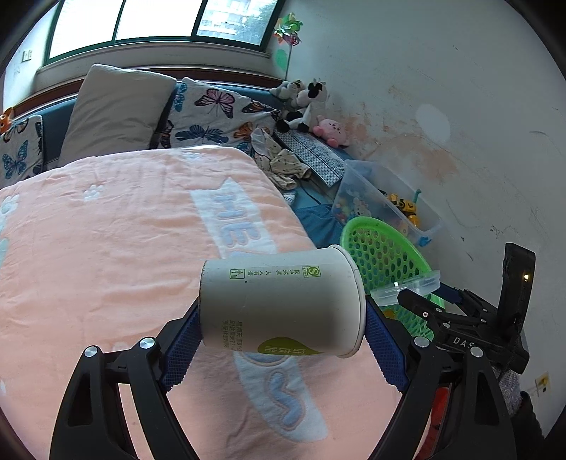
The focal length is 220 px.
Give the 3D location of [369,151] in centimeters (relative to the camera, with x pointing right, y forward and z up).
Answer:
(45.9, 100.7, 46.5)

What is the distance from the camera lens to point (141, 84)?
2.087ft

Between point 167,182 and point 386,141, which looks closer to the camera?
point 167,182

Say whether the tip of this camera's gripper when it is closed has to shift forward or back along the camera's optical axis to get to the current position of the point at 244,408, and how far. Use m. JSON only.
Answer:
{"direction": "forward", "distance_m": 0.021}

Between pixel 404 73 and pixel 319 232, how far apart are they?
90.4 cm

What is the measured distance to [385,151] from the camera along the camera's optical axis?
0.930m

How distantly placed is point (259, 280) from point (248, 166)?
370 mm

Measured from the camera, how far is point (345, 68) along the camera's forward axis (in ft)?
3.080

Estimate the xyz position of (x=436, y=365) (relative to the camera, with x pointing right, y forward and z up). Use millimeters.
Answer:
(56, 54, -46)

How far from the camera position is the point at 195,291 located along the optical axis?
0.218m

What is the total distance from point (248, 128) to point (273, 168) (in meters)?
0.273

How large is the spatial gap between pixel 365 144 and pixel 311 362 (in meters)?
1.115

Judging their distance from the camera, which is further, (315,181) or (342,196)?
(315,181)

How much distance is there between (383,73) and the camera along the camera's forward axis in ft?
2.544

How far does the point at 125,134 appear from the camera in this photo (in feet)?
2.256

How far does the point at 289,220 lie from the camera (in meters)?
0.346

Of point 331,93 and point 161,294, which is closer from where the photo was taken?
point 161,294

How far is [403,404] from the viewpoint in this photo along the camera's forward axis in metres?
0.042

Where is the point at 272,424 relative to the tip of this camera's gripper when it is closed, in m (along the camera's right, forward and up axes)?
(-0.009, 0.016, -0.133)

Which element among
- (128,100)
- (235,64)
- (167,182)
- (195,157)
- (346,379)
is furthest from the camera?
(235,64)

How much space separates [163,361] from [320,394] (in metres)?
0.179

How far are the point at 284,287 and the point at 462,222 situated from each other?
966 millimetres

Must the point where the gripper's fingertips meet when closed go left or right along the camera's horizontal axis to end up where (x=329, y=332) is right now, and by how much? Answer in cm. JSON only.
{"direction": "right", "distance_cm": 2.3}

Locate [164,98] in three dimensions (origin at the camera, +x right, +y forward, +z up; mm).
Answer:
(-559, 759, 675)

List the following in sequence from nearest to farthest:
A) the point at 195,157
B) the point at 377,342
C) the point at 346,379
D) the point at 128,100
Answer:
the point at 377,342 < the point at 346,379 < the point at 195,157 < the point at 128,100

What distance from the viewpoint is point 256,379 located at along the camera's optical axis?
0.577 ft

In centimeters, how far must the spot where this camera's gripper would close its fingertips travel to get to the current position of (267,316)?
3.2
